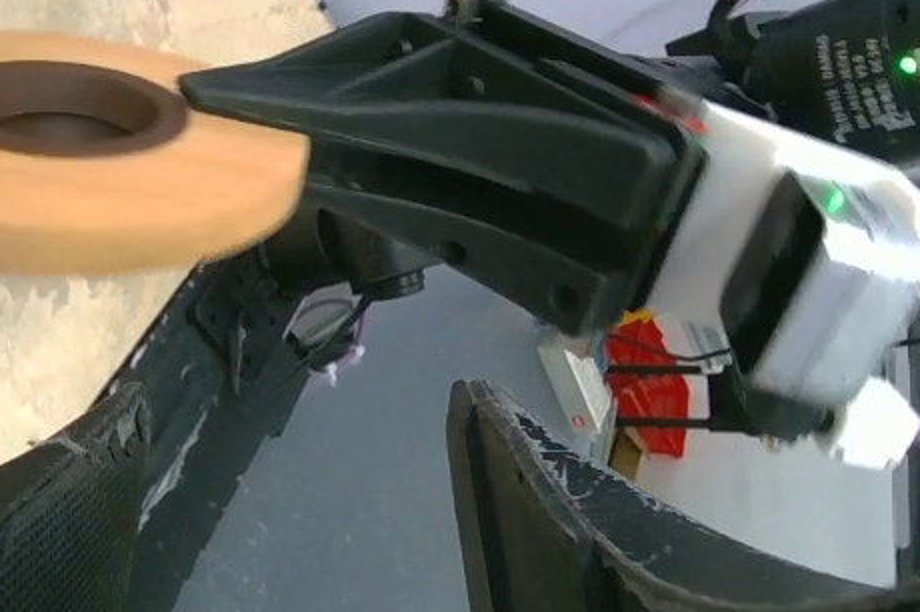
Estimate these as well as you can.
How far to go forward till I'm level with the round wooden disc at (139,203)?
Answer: Estimated 4.0 centimetres.
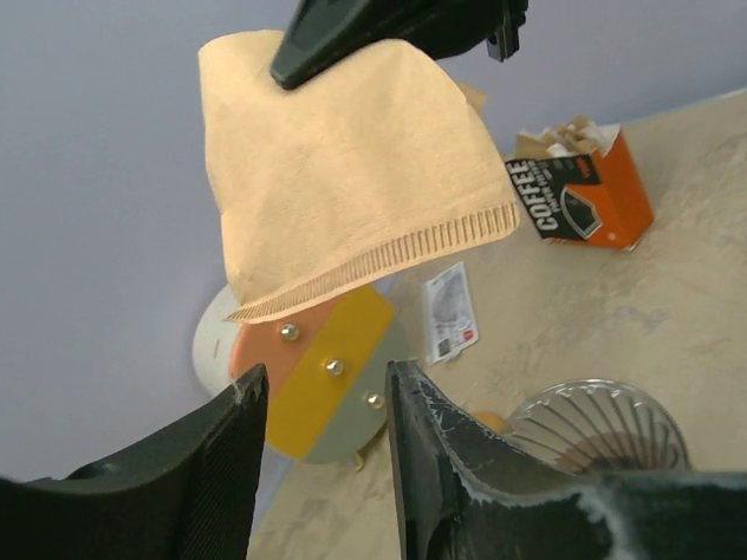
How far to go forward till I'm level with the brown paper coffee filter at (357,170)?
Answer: Estimated 3.2 centimetres.
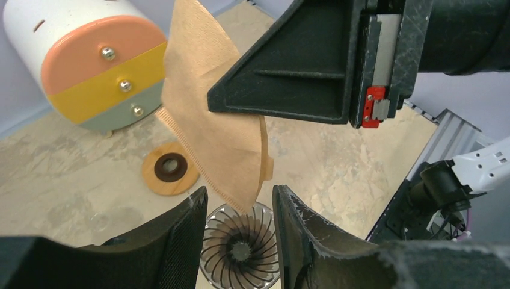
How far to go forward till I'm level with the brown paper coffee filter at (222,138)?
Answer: Estimated 3.5 centimetres.
